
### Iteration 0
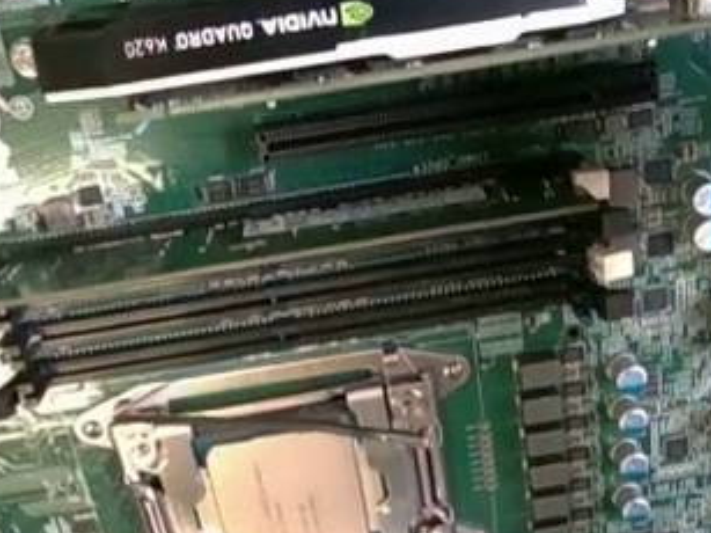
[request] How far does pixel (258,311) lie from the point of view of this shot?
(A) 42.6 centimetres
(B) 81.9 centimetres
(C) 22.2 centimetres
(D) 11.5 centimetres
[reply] (C)
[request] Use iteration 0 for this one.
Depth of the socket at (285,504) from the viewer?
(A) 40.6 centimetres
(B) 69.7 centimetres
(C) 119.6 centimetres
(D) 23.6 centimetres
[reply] (D)

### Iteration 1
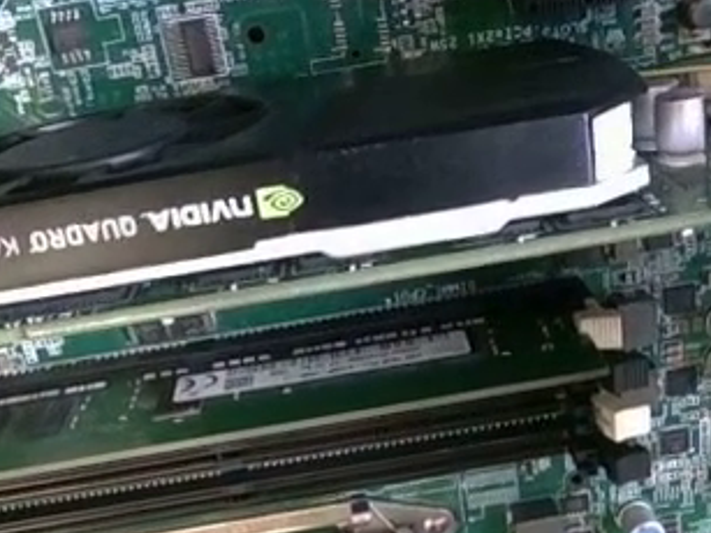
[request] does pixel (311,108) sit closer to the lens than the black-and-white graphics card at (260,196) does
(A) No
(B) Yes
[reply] (A)
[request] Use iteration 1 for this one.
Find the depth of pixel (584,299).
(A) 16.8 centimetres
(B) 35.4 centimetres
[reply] (A)
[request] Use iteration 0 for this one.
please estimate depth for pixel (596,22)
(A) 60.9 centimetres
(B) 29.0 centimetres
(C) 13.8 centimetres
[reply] (C)
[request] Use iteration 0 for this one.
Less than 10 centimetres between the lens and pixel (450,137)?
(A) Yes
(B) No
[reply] (B)
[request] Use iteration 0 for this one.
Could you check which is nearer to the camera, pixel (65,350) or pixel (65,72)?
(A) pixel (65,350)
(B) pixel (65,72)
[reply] (B)
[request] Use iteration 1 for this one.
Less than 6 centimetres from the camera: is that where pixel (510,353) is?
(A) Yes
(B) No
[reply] (B)
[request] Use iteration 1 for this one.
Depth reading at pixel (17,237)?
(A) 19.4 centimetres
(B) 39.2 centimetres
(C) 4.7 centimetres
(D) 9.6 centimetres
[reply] (D)
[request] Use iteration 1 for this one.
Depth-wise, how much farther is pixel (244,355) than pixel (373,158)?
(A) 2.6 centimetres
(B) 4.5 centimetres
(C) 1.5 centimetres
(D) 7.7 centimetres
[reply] (D)
